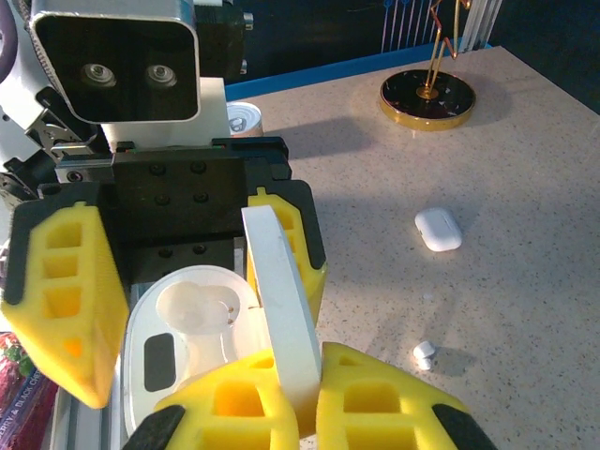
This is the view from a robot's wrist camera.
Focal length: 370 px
| the closed white pill-shaped case at (438, 229) camera range | 43.3 centimetres |
| Distance (the speckled beige worktop at (525, 310), point (397, 235)) | 15.8 centimetres |
| camera depth of the speckled beige worktop at (525, 310) | 38.5 centimetres |
| shallower of the hinged white lid at (277, 281) and point (397, 235) | the hinged white lid at (277, 281) |
| point (453, 347) distance from viewpoint | 36.6 centimetres |
